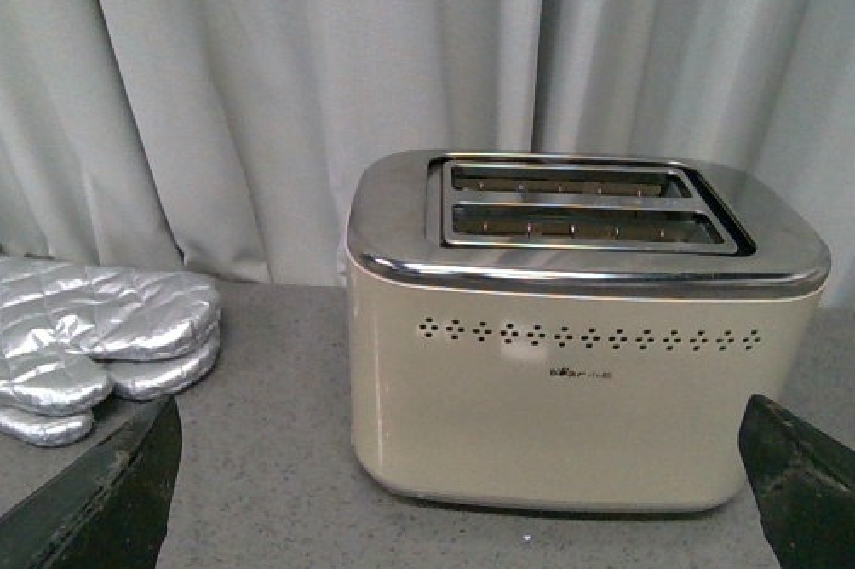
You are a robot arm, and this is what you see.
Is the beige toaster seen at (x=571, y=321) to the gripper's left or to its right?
right
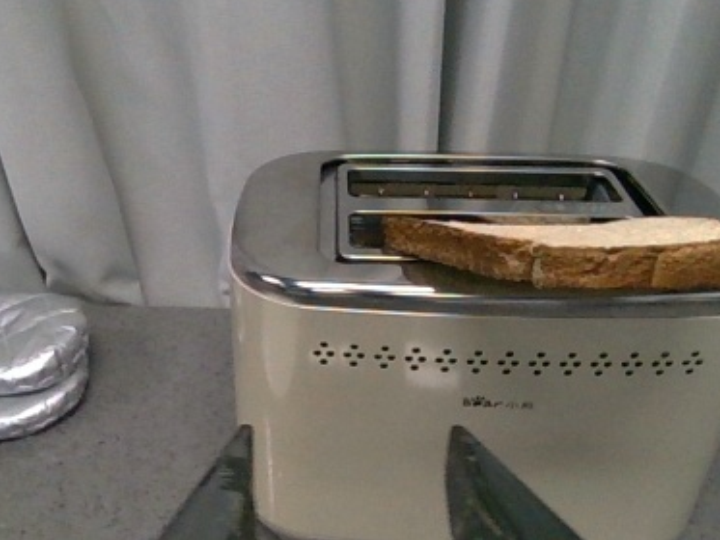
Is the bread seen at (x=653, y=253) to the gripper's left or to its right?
right
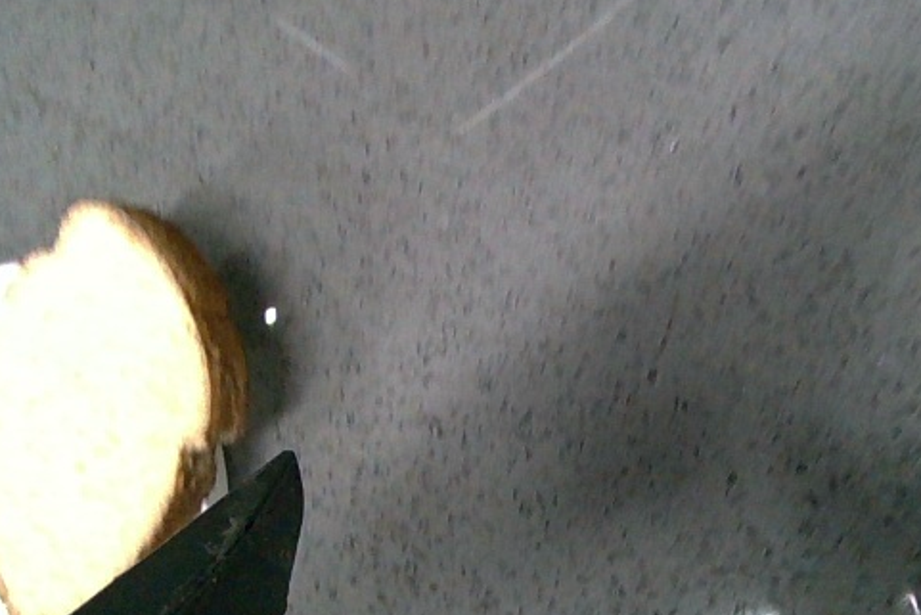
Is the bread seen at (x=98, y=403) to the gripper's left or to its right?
left
